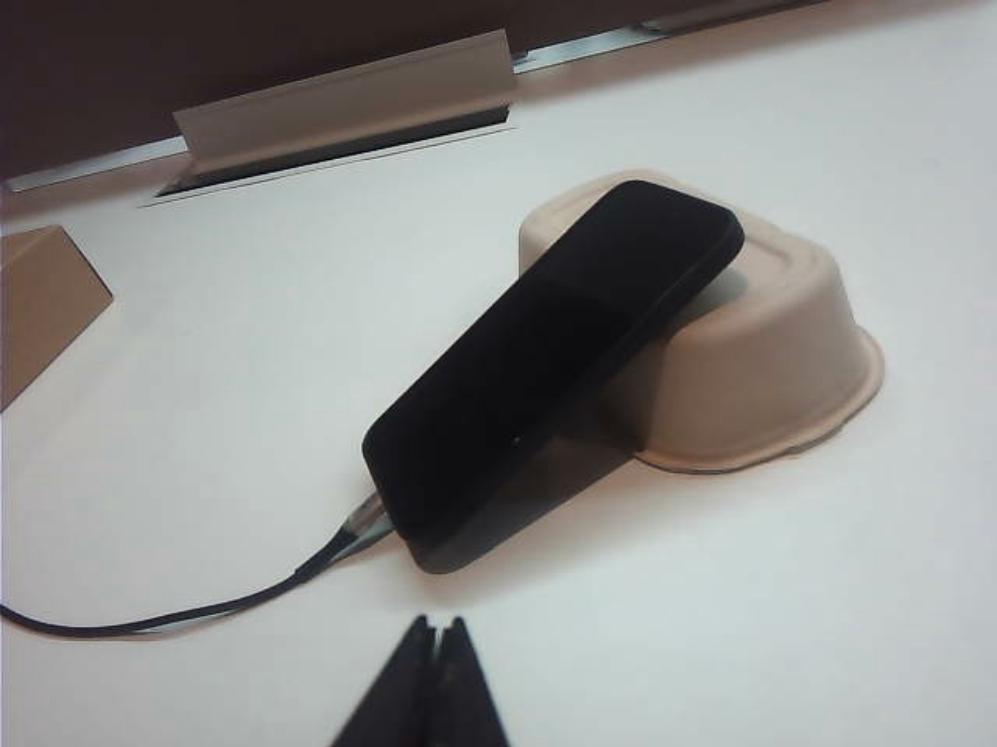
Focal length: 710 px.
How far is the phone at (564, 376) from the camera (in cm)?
25.3
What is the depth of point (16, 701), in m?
0.263
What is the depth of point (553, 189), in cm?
49.4
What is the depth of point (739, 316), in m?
0.250
